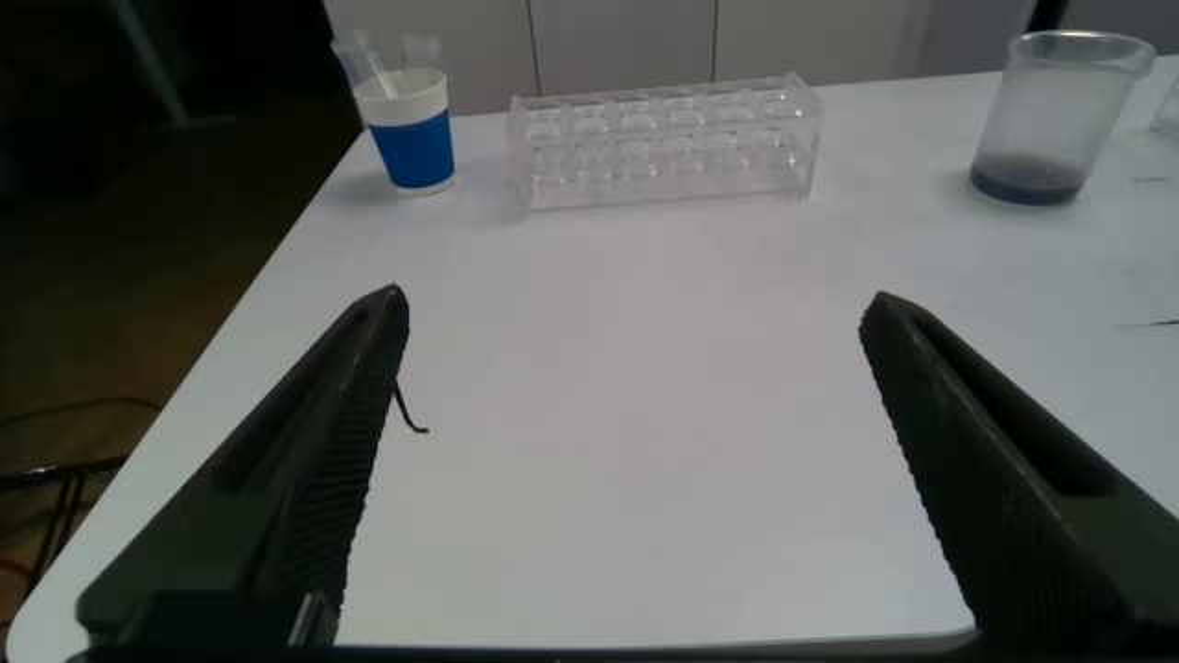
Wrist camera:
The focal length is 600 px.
- Measure the blue-banded paper cup for me, longest side. In mm, please.
- 109 mm
- Give me the width of the blue-banded paper cup, please. In mm, please.
- 65 mm
